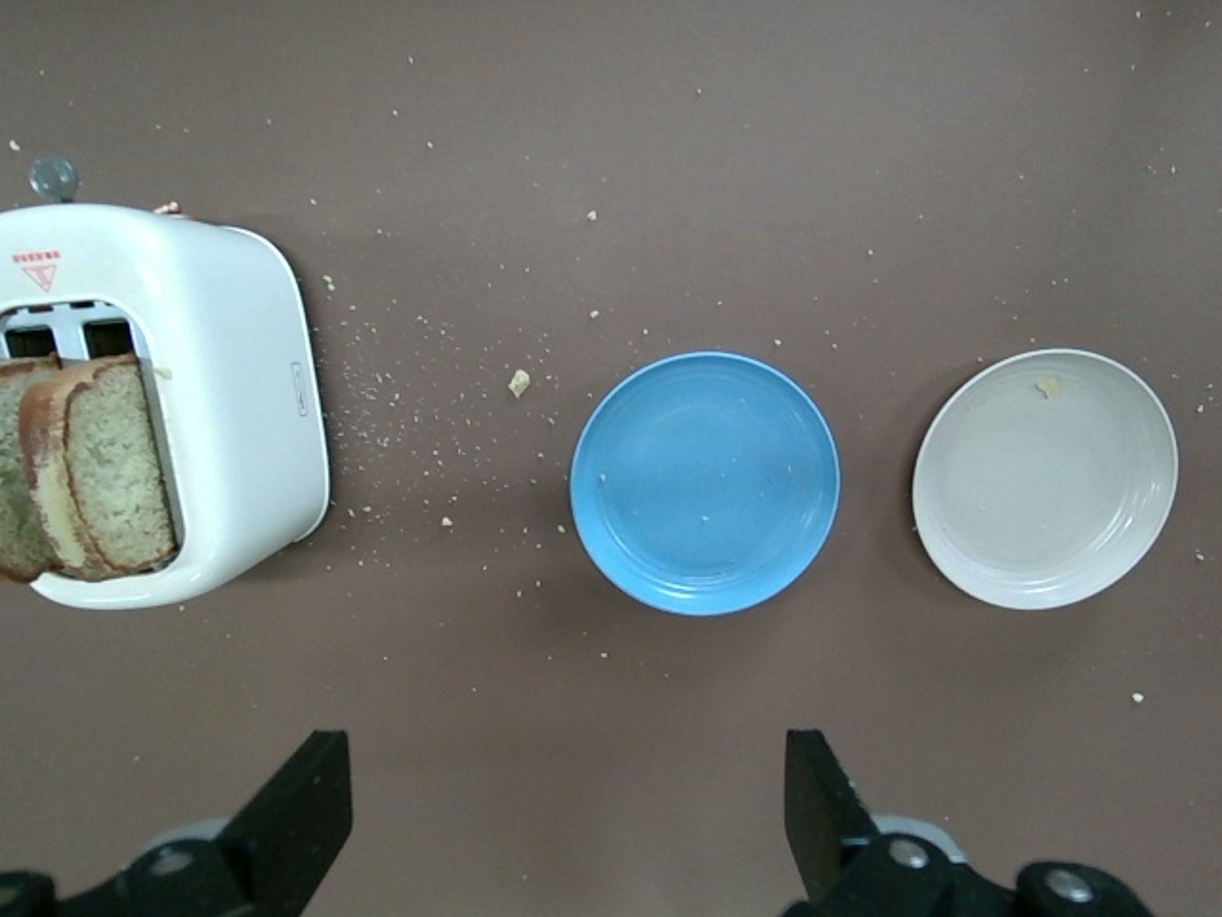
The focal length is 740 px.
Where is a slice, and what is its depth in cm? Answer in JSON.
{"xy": [96, 478], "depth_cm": 35.3}
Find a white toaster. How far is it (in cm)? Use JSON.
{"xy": [100, 281], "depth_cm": 37.9}
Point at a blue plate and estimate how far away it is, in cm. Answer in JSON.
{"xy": [707, 469], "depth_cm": 55.7}
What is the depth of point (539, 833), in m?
0.622
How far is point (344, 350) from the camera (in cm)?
54.6
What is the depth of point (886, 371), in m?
0.550
